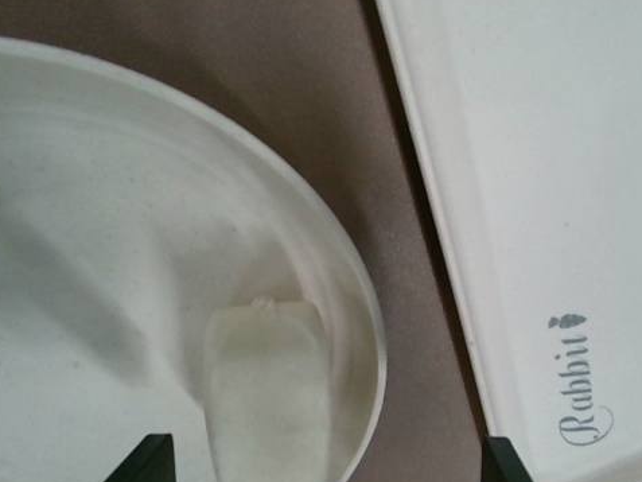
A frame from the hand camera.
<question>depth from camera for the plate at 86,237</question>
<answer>6.3 inches</answer>
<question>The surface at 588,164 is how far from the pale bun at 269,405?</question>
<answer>5.2 inches</answer>
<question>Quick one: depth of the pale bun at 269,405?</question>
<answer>6.1 inches</answer>
